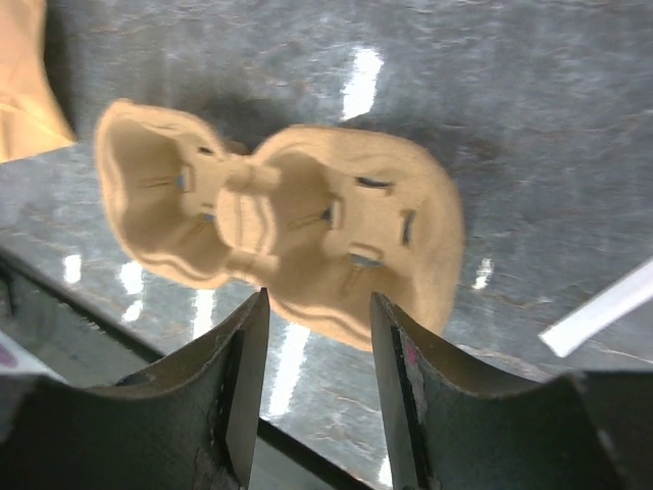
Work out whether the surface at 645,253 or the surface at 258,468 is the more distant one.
the surface at 258,468

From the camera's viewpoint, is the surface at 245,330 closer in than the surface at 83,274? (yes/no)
yes

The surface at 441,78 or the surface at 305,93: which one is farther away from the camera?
the surface at 305,93

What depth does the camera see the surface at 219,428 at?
about 8 cm

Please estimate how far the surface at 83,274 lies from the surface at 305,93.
about 29 cm

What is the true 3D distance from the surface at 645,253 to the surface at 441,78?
about 12 cm

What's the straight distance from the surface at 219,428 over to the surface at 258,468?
about 32 cm

